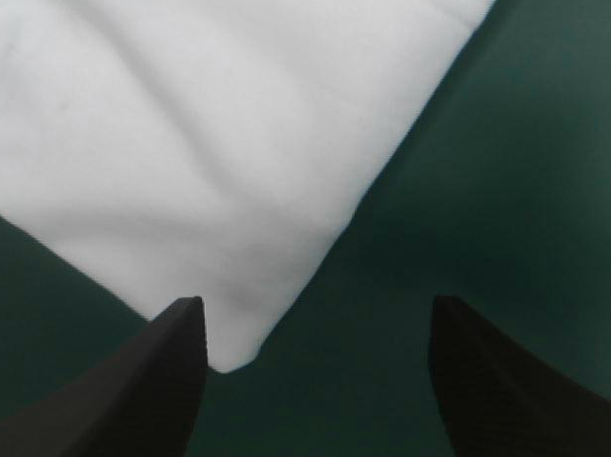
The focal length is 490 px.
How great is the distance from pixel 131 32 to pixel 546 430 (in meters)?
0.175

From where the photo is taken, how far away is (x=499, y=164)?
14.1 centimetres

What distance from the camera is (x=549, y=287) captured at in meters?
0.143

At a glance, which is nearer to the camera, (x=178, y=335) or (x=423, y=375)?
(x=178, y=335)

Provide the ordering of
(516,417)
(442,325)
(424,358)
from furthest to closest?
(424,358) > (442,325) > (516,417)

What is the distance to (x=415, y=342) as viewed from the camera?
0.164 meters

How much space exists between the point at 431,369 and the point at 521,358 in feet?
0.113

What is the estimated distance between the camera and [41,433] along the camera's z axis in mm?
68

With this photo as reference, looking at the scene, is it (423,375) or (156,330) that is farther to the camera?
(423,375)

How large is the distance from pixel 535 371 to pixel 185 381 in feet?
0.226

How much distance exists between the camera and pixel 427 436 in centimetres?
16.9

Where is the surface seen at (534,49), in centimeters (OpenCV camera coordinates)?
(6.2, -4.9, 13.1)

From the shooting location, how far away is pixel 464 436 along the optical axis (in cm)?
10.2

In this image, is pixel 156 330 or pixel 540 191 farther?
pixel 540 191

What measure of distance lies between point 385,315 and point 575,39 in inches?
3.89

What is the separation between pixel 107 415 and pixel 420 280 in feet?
0.362

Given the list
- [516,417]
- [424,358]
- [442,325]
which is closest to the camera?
[516,417]

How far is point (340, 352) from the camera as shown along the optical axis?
0.177 meters

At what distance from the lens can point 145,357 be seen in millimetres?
90

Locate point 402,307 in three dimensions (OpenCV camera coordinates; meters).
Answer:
(0.032, 0.026, 0.163)

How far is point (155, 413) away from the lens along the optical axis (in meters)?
0.091

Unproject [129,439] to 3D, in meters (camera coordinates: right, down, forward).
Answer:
(-0.027, 0.033, 0.079)
